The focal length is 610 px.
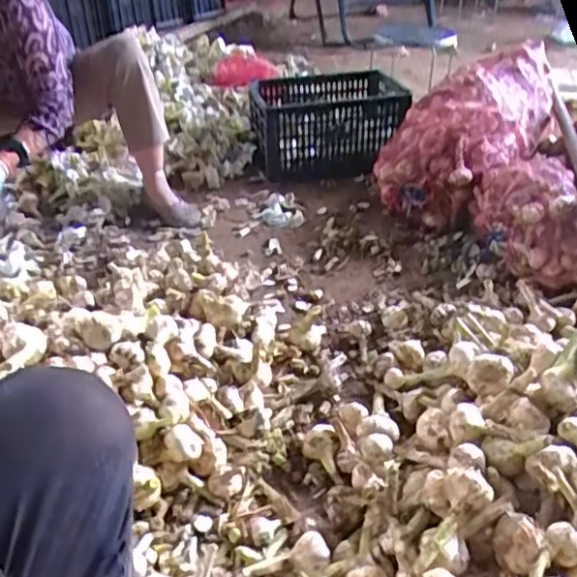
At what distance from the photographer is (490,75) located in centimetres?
173.0

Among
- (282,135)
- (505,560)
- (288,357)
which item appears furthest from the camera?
(282,135)

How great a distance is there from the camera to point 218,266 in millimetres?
1301

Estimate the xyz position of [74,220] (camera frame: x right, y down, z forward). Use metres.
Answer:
(-0.520, -0.165, 1.483)

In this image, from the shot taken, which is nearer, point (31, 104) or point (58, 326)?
point (58, 326)

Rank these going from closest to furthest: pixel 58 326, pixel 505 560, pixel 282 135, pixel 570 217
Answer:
pixel 505 560 → pixel 58 326 → pixel 570 217 → pixel 282 135

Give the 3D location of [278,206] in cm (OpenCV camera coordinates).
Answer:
(-2.7, -22.1, 165.4)

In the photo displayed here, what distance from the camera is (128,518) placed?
408 mm

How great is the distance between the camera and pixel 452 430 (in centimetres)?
80.7

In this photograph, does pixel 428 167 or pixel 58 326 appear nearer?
pixel 58 326

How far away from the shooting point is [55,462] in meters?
0.363

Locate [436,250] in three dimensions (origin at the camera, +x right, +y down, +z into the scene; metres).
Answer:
(0.351, -0.091, 1.453)

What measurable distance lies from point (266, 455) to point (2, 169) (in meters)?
0.802

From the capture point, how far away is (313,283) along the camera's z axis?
136.4 cm

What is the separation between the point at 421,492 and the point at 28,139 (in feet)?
3.559

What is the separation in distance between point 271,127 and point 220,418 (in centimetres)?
109.5

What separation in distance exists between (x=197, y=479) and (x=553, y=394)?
50.7 cm

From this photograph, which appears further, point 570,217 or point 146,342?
point 570,217

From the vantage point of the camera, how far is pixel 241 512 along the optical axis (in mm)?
863

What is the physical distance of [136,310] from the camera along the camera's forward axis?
1152 mm

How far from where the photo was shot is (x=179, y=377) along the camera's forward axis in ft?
3.256

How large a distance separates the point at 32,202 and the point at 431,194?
3.207 ft

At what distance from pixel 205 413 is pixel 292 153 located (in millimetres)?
1066
